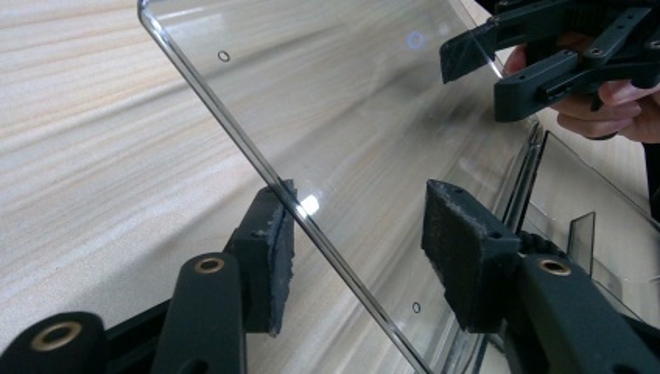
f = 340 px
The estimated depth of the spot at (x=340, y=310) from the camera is 140mm.
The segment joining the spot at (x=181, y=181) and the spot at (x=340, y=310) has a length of 85mm.
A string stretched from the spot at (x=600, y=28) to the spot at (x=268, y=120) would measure 201mm.
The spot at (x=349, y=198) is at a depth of 173mm.
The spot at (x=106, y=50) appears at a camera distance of 161mm.
